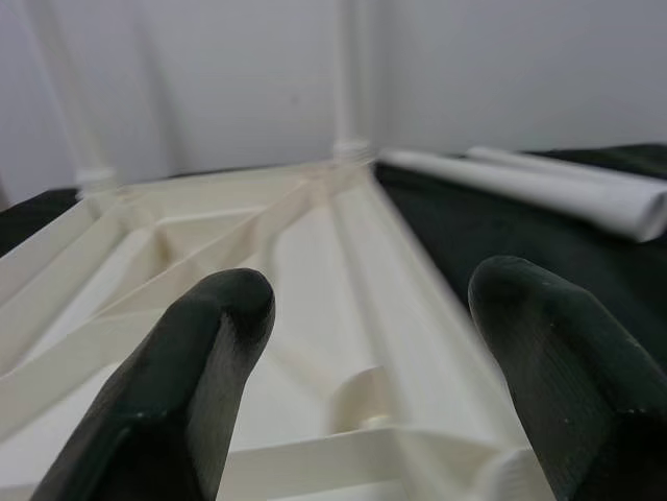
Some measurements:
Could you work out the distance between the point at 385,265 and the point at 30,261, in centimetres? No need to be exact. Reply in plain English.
approx 33 cm
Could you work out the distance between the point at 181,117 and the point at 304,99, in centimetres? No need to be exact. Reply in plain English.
approx 19 cm
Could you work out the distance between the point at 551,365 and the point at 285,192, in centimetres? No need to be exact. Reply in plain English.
approx 46 cm
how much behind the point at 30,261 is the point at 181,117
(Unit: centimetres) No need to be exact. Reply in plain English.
Close to 26 cm.
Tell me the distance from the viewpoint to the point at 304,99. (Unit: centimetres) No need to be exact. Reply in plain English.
It's roughly 63 cm from the lens.
